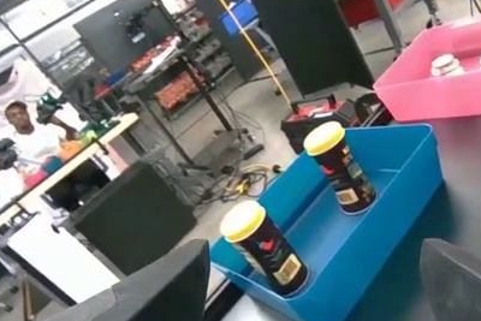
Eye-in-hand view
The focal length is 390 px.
### Measured from the camera's view, what's the offset of the lid @ <244, 218> from the blue bin @ <375, 229> in left/right, up/down and forward/back? Answer in millimeters. Use signs: + is right and down and forward.
-130, -9, 23

### Is the lid broader than 20 mm? Answer yes or no.
Yes

